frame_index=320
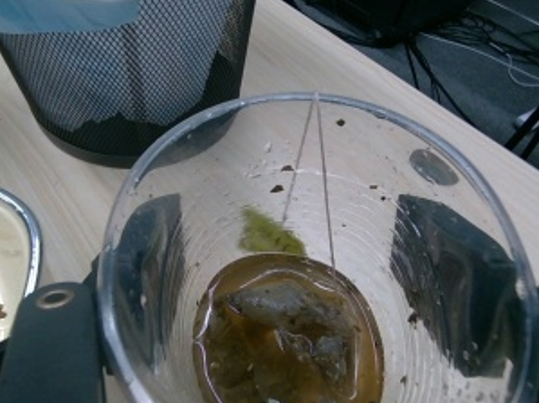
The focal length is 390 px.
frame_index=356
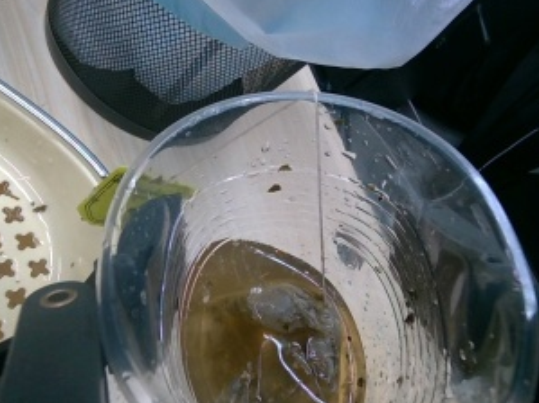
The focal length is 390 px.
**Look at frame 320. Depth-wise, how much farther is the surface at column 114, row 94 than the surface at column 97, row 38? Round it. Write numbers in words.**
Four centimetres.

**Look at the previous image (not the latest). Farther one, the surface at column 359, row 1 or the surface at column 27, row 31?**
The surface at column 359, row 1.

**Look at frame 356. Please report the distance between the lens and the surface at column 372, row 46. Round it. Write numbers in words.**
Twenty centimetres.

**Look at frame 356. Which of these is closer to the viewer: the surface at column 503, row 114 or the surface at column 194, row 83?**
The surface at column 194, row 83.

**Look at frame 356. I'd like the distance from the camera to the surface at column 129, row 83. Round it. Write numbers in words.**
Twenty-eight centimetres.

